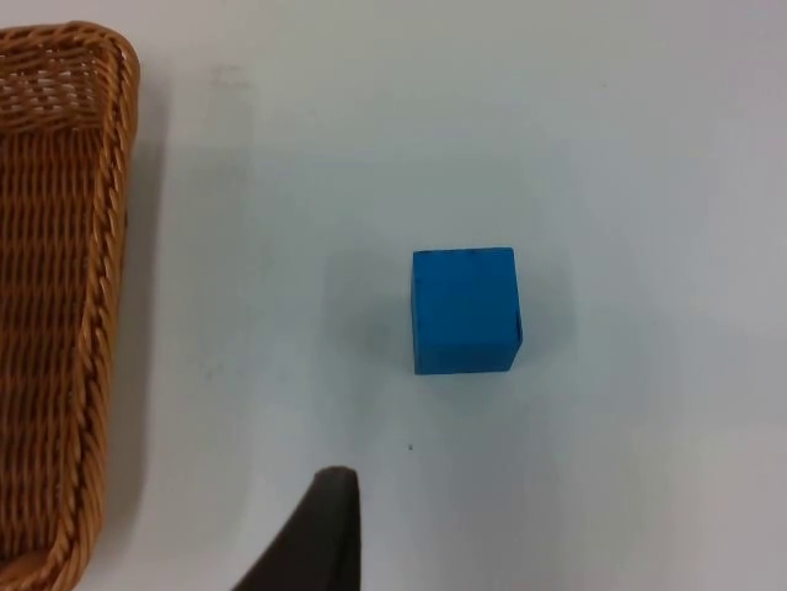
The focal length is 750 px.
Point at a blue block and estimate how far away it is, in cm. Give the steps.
Location: (465, 296)
Edge pixels: (463, 250), (469, 372)
Apparent size = sqrt((469 - 463)**2 + (372 - 250)**2) = 122 px
Physical size ~ 6.3 cm
Depth = focal length * physical size / apparent size = 750 * 6.3 / 122 = 38.7 cm
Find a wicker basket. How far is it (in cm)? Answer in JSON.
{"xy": [69, 76], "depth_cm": 41.7}
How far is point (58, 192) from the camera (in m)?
0.42
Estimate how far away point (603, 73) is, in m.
0.47
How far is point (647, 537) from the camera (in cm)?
36.2
